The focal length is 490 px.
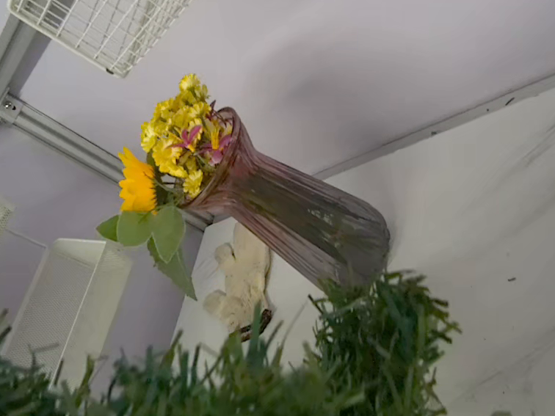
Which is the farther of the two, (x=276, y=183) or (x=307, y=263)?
(x=307, y=263)

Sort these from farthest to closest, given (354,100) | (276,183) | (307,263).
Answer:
(354,100), (307,263), (276,183)

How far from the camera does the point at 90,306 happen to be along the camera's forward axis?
2.230 feet

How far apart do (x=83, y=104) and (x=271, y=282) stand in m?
0.375

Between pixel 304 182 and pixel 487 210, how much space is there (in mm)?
177

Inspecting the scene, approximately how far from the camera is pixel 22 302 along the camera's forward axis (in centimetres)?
73.1

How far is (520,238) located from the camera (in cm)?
41.6

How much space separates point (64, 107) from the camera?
30.94 inches

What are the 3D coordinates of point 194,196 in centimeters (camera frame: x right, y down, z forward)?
(-7.1, -0.8, 43.5)

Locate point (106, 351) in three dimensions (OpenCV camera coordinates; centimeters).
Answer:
(-28.2, 22.5, 82.1)

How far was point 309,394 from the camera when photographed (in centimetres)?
12.1

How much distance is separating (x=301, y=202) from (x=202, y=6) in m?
0.229

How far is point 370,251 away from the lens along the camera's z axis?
20.65 inches

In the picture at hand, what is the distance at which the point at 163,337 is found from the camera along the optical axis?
0.887m

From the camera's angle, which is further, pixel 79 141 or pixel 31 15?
pixel 79 141

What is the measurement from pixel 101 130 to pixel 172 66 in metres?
0.235

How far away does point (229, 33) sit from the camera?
569 millimetres

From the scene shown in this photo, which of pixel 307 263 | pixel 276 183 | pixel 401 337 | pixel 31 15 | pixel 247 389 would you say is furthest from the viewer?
pixel 307 263

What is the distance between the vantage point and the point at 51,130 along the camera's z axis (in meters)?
0.817

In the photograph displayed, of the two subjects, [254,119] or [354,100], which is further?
[254,119]

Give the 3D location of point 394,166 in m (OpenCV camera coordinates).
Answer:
(0.142, -0.046, 0.594)

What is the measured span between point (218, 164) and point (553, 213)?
0.930ft

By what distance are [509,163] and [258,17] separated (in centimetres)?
29.3
